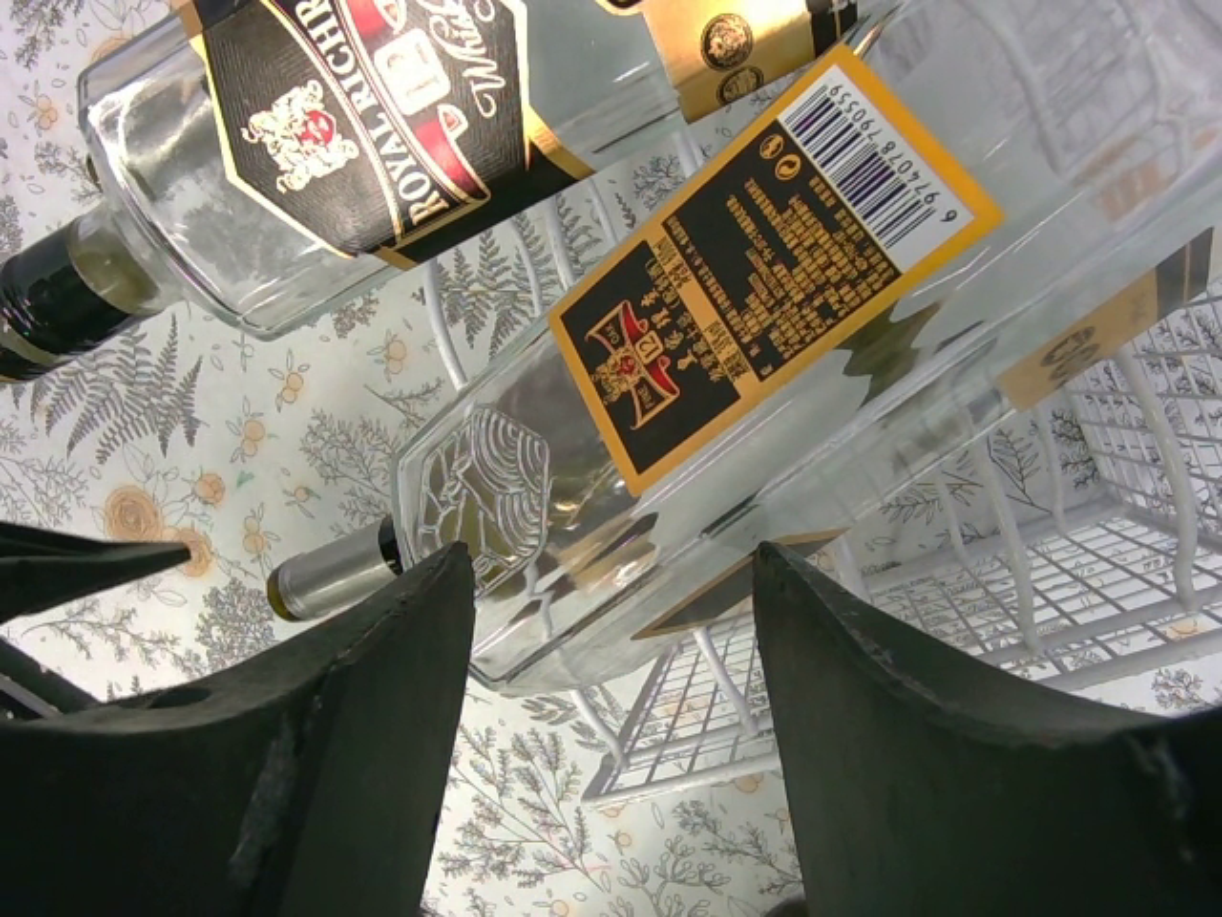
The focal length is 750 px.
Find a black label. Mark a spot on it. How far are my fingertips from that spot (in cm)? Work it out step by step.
Where the fingertips would meet: pixel (609, 564), depth ≈ 14.9 cm
Black label: pixel (371, 115), depth ≈ 14.9 cm
Ahead = object depth − fingertip depth = 14.9 − 14.9 = 0.0 cm
Right of the fingertips ≈ -4.8 cm
Down from the fingertips ≈ -9.0 cm
Total distance = √(ahead² + right² + down²) = √(0.0² + (-4.8)² + (-9.0)²) = 10.2 cm
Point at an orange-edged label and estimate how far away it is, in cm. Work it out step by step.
Pixel: (837, 201)
Edge pixels: (583, 393), (925, 130)
Apparent size = √((925 − 583)² + (393 − 130)²) = 431 px
Actual size ≈ 7.2 cm
Depth = focal length × actual size / apparent size = 750 × 7.2 / 431 = 12.5 cm
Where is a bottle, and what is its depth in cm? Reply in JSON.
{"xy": [291, 151], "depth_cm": 15.3}
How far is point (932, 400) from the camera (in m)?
0.129
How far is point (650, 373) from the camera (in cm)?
13.4
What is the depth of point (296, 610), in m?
0.317
